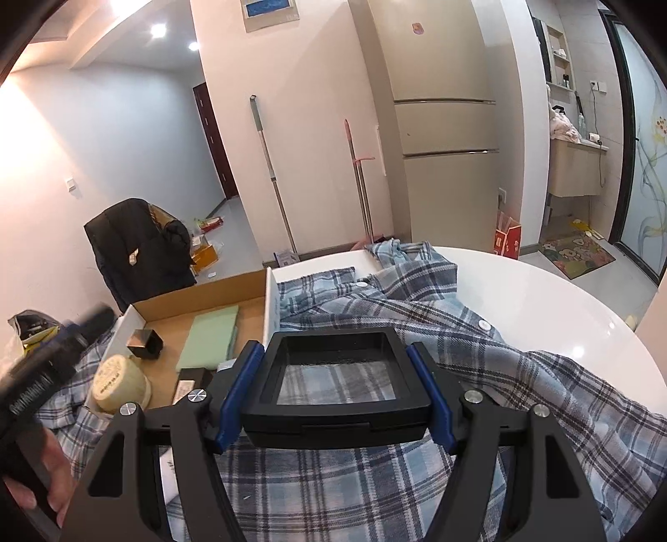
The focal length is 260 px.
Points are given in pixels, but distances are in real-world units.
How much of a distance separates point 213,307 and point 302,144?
51.96 inches

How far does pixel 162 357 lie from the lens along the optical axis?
0.846 feet

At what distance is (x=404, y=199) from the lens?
117.7 cm

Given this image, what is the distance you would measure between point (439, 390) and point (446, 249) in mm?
302

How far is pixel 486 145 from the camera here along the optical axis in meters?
0.927

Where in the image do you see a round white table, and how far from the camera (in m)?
(541, 300), 0.222 m

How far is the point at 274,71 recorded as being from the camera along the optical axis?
1083mm

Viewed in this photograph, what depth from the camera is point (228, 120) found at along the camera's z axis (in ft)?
4.034

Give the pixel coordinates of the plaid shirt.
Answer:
(416, 317)

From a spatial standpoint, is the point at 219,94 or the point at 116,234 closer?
the point at 116,234

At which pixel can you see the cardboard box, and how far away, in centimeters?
[204,296], 30.3 centimeters

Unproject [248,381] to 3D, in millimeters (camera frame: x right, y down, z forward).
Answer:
(-33, 40, 91)

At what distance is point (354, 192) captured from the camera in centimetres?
152.4

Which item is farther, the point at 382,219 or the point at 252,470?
the point at 382,219

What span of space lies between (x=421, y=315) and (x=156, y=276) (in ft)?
4.771

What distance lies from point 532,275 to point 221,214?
12.280 ft

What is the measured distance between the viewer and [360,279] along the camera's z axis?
0.299 metres

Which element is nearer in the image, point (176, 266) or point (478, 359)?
point (478, 359)

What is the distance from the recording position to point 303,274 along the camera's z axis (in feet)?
1.167

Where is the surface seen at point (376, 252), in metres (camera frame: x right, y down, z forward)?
(0.060, -0.035, 0.341)
